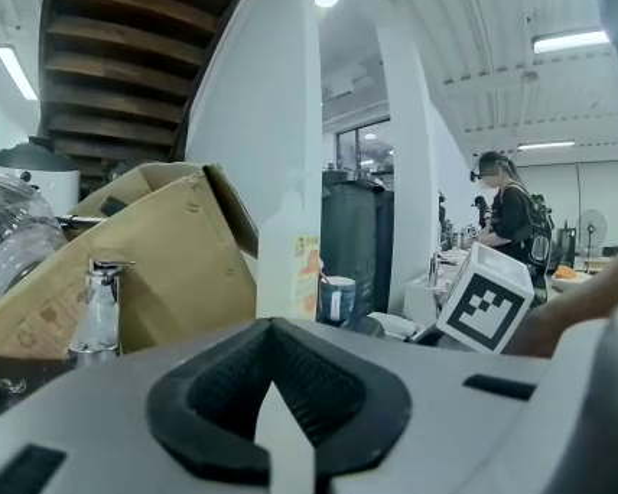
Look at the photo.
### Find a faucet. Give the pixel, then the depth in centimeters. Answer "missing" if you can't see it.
[97, 304], 17.4 cm

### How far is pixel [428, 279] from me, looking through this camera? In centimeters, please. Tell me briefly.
About 111.3 cm from the camera.

